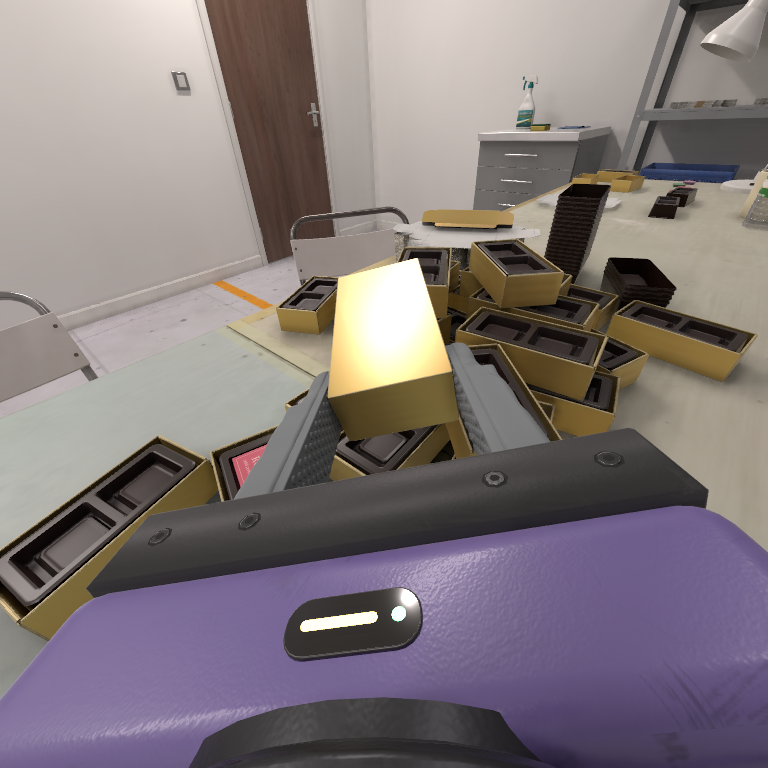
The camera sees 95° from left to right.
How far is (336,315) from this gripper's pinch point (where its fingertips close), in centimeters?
5.6

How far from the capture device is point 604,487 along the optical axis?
58mm

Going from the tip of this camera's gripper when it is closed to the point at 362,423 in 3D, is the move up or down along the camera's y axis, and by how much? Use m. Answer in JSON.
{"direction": "down", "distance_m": 0.022}

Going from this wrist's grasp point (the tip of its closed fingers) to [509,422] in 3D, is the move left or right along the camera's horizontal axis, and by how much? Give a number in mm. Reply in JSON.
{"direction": "right", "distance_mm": 31}

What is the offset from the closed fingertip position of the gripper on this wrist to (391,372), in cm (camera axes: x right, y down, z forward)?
(-0.2, -0.2, -2.6)

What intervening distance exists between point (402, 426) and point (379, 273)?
0.114 m

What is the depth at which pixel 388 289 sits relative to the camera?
0.216 m

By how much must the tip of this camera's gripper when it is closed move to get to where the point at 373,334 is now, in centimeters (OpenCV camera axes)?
(-1.1, -2.3, -0.1)

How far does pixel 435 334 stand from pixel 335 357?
0.170 ft

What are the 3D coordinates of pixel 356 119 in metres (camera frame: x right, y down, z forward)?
(-0.246, -2.370, 3.112)

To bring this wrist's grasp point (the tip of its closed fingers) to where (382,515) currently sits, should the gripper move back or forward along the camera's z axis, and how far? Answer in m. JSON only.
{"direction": "back", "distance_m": 0.121}

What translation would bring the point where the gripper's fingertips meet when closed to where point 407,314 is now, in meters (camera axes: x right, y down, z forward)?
(0.008, -0.035, 0.005)

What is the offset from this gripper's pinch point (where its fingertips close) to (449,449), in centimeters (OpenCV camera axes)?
(5.2, 6.0, 11.5)

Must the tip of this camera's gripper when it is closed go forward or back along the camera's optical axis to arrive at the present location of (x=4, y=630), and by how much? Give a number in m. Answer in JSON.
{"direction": "forward", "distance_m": 0.019}

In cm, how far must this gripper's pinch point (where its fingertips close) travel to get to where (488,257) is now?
26.6

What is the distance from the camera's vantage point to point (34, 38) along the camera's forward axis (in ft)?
5.439

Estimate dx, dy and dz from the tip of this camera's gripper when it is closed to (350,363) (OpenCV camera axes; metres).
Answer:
(-0.022, -0.007, -0.014)

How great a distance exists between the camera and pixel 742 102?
70.73 inches

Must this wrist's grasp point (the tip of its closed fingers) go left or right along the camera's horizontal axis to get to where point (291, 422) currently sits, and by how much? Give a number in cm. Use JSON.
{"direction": "left", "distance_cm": 4.1}

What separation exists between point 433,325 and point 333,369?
0.182 feet
